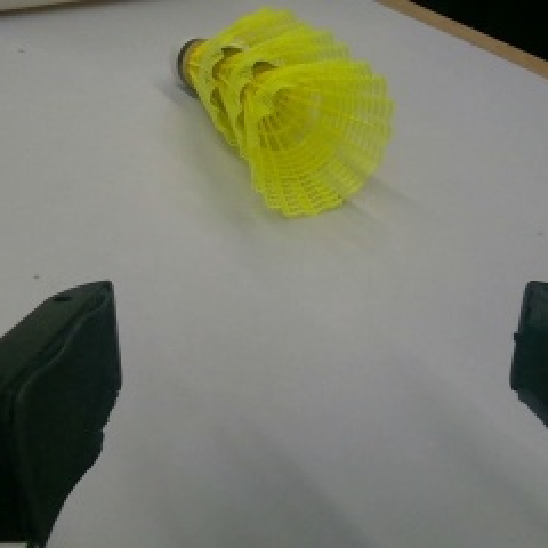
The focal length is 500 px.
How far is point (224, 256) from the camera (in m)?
0.191
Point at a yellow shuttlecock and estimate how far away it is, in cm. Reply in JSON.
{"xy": [295, 99], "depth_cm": 21.8}
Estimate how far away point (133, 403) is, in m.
0.145
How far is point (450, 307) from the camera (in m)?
0.187
